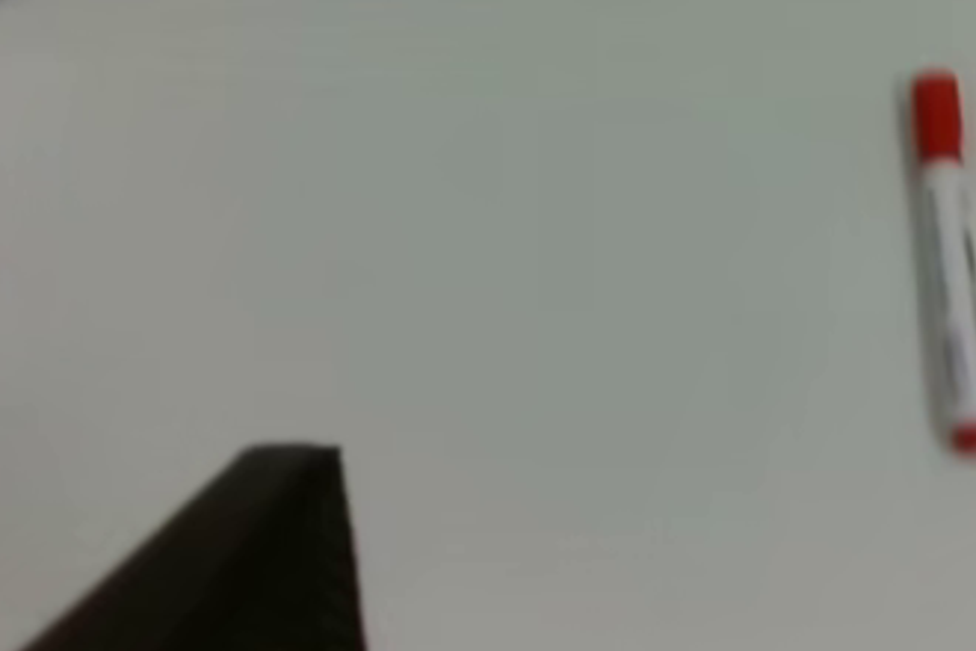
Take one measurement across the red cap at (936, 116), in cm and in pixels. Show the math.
Real span: about 3.3 cm
Endpoints: (933, 71), (940, 157)
Span in pixels = sqrt((940 - 933)^2 + (157 - 71)^2) = 86 px
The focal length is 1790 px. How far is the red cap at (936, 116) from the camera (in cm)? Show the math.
Distance from the camera = focal length * real span / span in pixels = 1790 * 3.3 / 86 = 68.7 cm
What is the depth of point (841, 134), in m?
0.666
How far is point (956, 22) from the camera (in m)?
0.688
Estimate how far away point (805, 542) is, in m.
0.588
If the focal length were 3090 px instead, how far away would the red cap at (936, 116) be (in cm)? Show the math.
Distance from the camera = focal length * real span / span in pixels = 3090 * 3.3 / 86 = 118.6 cm
